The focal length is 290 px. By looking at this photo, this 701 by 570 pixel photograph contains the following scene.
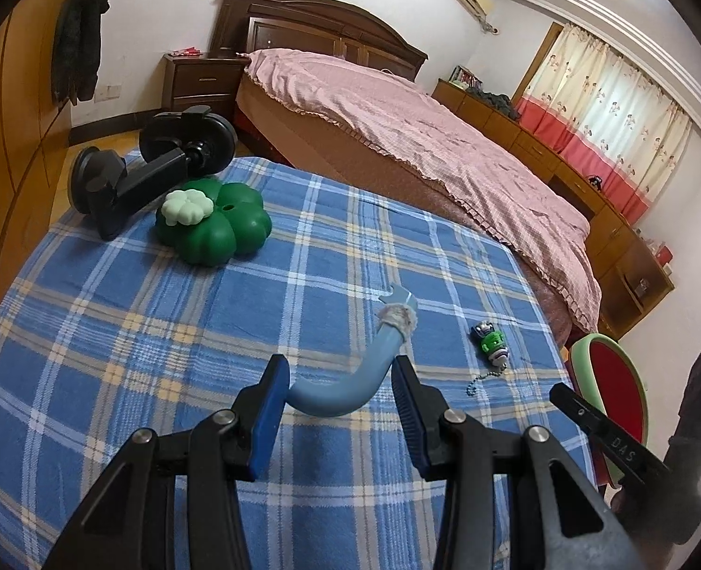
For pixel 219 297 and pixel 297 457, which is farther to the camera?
pixel 219 297

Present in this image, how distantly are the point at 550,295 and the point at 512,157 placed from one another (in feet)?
5.305

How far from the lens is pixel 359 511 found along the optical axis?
0.121 m

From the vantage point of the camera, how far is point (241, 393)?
8.6 cm

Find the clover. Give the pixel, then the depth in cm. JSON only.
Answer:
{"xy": [216, 227], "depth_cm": 18.3}

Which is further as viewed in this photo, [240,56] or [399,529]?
[240,56]

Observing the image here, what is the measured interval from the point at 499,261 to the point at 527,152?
284.8 centimetres

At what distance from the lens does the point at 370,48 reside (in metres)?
1.788

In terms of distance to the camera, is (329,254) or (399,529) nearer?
(399,529)

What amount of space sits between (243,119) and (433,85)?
8.284 ft

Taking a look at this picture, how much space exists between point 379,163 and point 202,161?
0.723m

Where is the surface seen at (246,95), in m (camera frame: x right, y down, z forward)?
(-0.543, -1.004, 1.215)

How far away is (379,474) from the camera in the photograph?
139 mm

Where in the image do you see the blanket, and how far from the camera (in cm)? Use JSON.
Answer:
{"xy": [160, 335], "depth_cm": 14.6}

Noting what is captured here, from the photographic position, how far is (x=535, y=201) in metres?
1.030

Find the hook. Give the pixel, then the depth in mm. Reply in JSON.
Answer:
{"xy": [347, 386], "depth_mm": 109}

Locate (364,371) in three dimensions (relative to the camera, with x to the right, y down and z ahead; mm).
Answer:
(6, 35, 113)

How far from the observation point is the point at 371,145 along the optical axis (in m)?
0.853

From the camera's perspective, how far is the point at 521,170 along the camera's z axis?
1483mm

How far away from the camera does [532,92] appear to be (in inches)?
84.89
